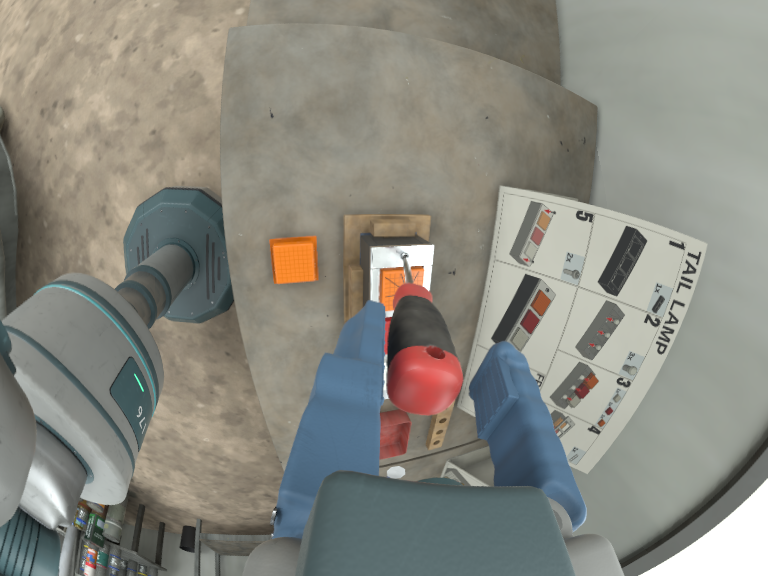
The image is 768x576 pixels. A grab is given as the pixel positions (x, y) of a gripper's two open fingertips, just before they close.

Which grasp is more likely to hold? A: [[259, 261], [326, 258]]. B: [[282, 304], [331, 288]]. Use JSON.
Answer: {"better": "A", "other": "misses"}

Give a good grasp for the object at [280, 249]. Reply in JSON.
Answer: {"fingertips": [[263, 262], [322, 258]]}

